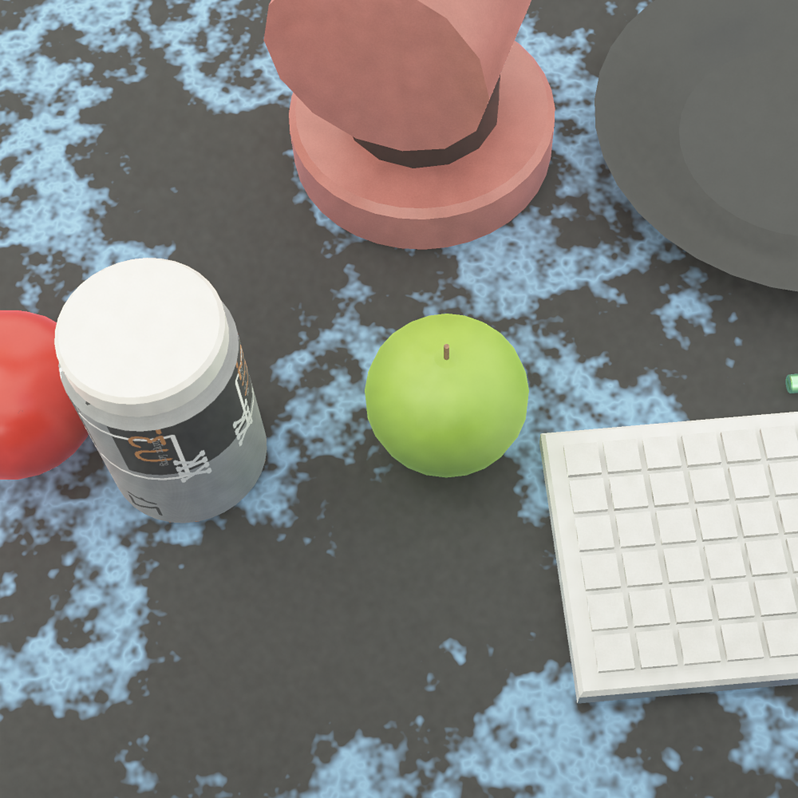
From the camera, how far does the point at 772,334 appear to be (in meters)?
0.664

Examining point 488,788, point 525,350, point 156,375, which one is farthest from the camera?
point 525,350

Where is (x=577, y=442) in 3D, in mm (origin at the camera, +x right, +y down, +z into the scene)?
(86, 21, 623)

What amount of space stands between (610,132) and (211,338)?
0.286 m

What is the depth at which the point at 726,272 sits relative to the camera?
65.5cm

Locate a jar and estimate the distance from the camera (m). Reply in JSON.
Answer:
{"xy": [162, 388], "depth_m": 0.519}

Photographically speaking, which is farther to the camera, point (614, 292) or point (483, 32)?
point (614, 292)

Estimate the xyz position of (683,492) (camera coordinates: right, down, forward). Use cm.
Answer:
(13.3, 4.4, 60.6)

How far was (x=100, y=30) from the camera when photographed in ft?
2.557

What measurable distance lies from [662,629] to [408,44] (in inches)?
11.16

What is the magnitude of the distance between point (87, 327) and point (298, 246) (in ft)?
0.620

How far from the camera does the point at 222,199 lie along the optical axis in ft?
2.351

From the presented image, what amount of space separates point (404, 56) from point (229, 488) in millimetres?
213

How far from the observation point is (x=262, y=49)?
768 millimetres

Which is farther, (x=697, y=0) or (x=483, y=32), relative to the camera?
(x=697, y=0)

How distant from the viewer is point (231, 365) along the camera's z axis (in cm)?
54.5

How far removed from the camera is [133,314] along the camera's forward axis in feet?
1.759

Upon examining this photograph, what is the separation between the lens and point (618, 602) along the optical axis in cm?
58.2
